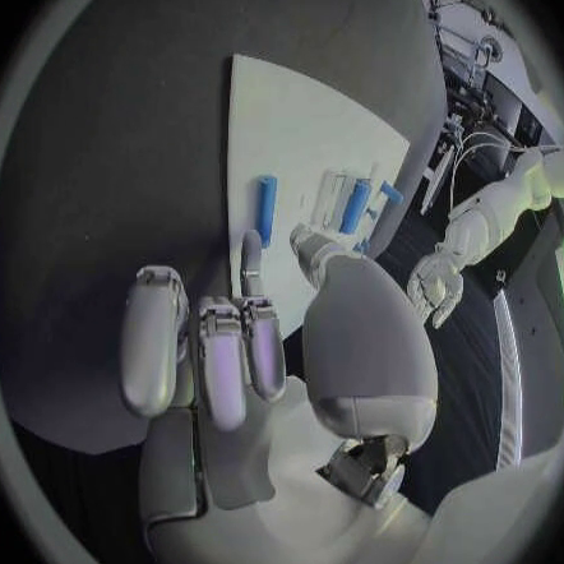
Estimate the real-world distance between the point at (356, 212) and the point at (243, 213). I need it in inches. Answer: Measured in 3D, the distance from the point at (356, 212) to the point at (243, 213) is 5.9 inches.
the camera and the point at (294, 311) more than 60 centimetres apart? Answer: no
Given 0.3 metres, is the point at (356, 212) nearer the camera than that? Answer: yes
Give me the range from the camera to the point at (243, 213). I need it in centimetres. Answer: The distance between the lens and the point at (243, 213) is 13.0 centimetres.
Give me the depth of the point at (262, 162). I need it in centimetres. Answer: The distance between the lens and the point at (262, 162) is 11.5 centimetres.
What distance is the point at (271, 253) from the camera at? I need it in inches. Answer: From the viewpoint of this photo, the point at (271, 253) is 7.2 inches away.
